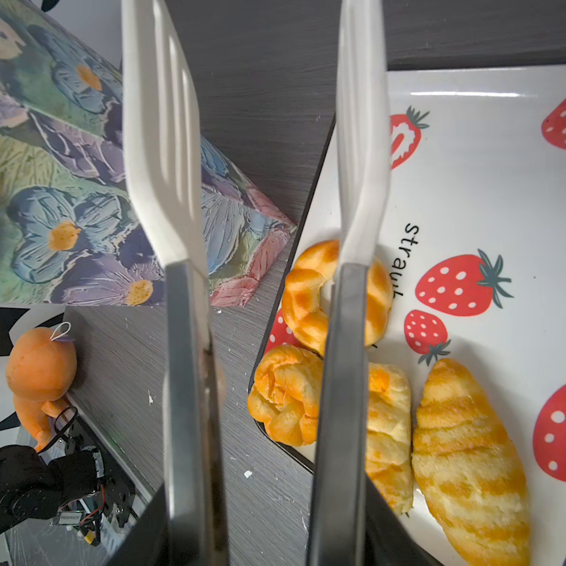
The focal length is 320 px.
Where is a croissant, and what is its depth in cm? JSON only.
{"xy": [469, 472], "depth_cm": 20.0}
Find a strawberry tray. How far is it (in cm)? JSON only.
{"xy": [557, 230], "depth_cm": 22.1}
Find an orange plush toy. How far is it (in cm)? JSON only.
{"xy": [41, 366], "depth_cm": 52.5}
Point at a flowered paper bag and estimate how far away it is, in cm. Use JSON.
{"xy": [45, 237], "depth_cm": 18.9}
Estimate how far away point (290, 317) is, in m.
0.31
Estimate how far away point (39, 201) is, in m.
0.18
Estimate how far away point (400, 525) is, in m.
0.06
